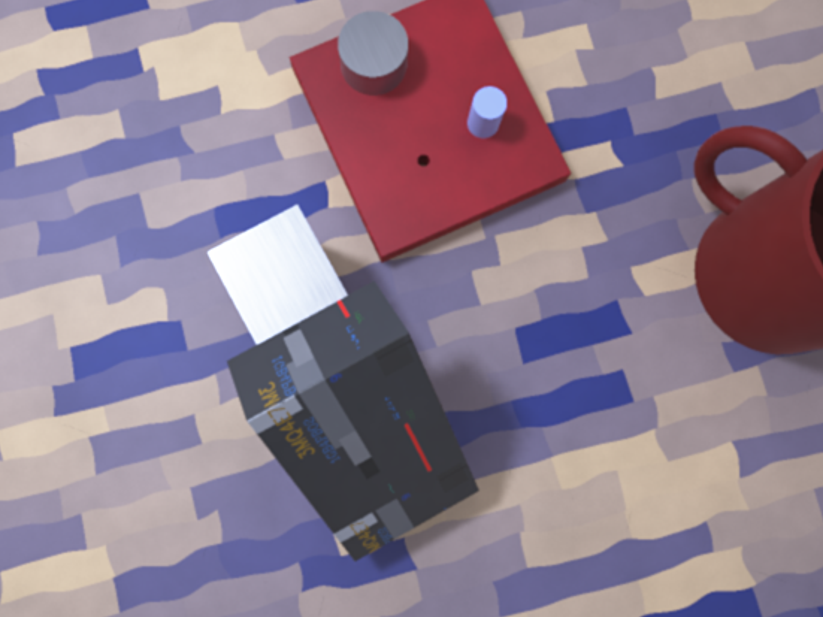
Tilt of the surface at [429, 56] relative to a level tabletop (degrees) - 0 deg
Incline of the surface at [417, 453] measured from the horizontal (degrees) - 49 deg
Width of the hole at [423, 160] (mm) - 7 millimeters
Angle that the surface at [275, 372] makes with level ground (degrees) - 41 deg
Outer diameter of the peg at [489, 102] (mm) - 17 millimeters
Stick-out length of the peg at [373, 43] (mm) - 22 millimeters
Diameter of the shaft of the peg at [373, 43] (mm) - 37 millimeters
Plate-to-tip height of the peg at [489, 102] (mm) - 26 millimeters
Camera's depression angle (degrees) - 81 deg
